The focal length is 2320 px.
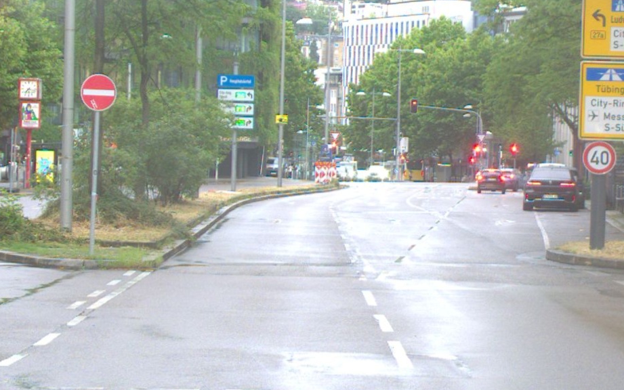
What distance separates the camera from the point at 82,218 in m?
48.0

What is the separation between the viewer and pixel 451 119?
42.1 m

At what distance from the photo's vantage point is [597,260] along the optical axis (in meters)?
39.6

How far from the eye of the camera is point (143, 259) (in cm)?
3756

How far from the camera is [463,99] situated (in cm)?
4210

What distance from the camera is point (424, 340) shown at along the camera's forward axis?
854 inches

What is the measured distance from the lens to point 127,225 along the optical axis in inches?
1801

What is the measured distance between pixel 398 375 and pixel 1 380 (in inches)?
123

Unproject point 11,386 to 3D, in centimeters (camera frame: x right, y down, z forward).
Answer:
(-213, 135, 1645)

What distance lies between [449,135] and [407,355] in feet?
74.2

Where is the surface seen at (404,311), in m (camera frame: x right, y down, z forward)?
(1.05, 1.33, 26.52)

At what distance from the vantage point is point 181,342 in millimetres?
21062

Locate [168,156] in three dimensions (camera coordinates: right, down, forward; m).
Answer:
(-3.43, -0.92, 55.50)

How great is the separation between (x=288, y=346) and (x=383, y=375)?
10.0 feet

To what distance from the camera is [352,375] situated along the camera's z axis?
17.8 m
